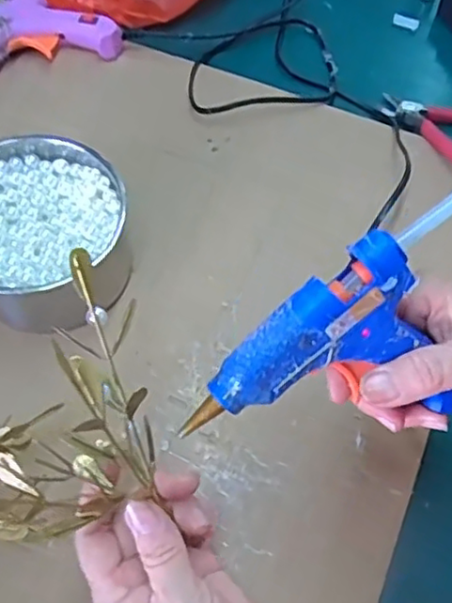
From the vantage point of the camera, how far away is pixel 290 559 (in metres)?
0.370

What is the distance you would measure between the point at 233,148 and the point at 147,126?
0.077m

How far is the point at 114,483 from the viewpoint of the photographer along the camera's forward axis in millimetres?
320

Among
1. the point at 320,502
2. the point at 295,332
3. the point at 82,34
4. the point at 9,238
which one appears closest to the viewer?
the point at 295,332

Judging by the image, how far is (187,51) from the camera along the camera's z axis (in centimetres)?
58.0

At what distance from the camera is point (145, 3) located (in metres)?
0.599

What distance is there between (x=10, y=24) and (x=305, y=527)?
1.526ft

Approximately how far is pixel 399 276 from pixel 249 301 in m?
0.196

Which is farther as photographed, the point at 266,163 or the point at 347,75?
the point at 347,75

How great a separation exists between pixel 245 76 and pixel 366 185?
15.1 cm

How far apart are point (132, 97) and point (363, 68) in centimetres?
20.8

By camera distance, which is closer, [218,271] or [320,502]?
[320,502]

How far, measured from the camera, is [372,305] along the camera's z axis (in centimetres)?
27.4

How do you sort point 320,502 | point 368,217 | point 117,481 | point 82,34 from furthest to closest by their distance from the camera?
point 82,34 → point 368,217 → point 320,502 → point 117,481

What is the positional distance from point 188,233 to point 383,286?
247mm

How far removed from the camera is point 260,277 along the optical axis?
18.55 inches

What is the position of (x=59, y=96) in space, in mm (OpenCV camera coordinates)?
(-137, -168, 561)

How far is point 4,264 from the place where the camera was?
0.416 metres

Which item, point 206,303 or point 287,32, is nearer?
point 206,303

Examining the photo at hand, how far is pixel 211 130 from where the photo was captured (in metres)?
0.536

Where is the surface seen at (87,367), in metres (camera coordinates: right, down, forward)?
(-0.058, 0.028, 0.275)

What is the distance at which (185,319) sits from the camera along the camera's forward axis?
0.451m

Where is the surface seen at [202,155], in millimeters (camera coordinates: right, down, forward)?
(-18, -115, 529)
